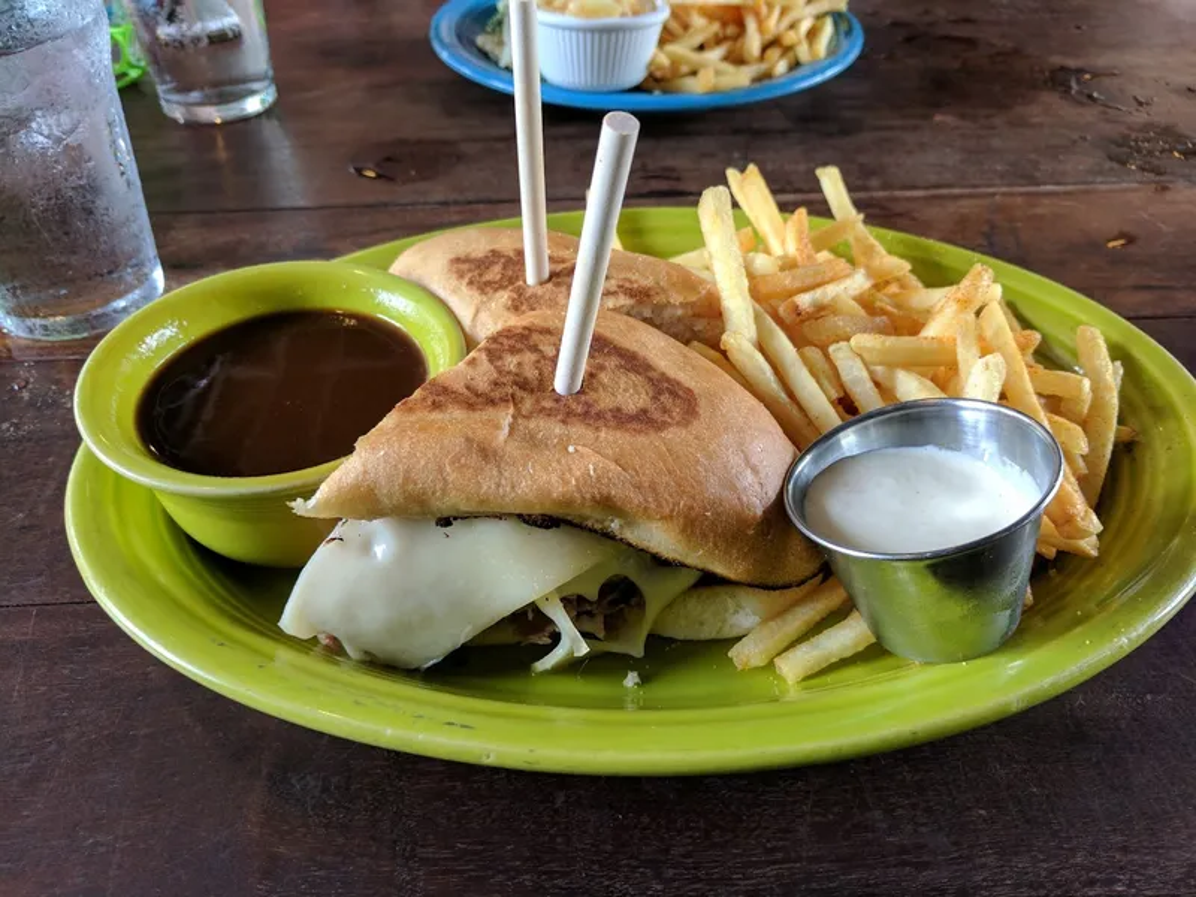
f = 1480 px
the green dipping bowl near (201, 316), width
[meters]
0.082m
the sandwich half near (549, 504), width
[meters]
0.072m
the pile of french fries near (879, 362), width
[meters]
0.112m
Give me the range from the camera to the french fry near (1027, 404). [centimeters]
34.2cm
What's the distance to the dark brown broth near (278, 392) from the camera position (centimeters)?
36.6cm
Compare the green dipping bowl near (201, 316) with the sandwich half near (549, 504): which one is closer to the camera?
The sandwich half
